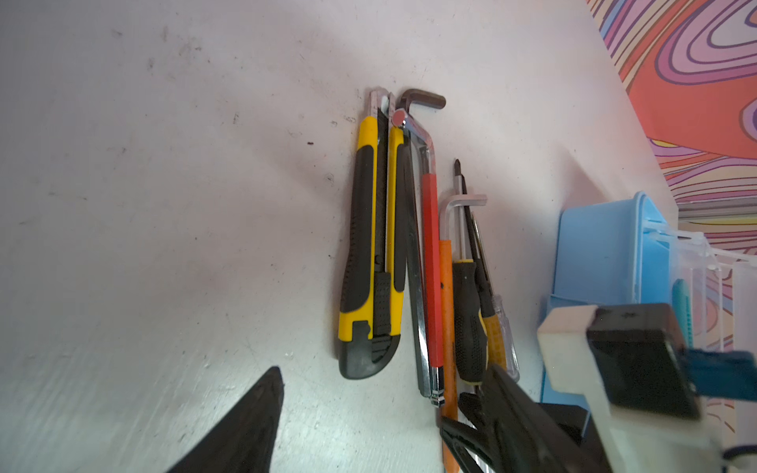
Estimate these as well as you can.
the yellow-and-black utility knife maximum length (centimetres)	16.4
